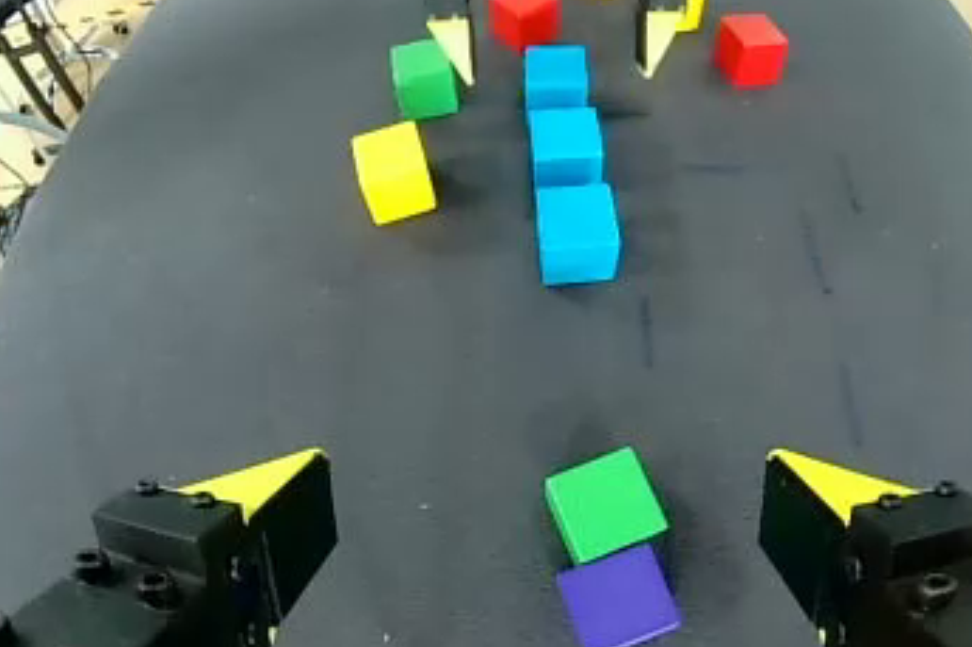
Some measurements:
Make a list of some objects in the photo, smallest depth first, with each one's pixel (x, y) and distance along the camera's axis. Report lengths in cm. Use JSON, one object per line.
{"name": "green cube", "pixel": [603, 507], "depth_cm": 17.4}
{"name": "blue cube", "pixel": [577, 227], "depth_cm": 23.2}
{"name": "yellow cube", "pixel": [394, 173], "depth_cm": 24.6}
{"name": "blue cube", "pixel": [566, 142], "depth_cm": 25.8}
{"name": "blue cube", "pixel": [555, 74], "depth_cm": 28.0}
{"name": "green cube", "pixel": [425, 83], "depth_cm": 28.6}
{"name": "red cube", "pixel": [750, 49], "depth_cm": 30.3}

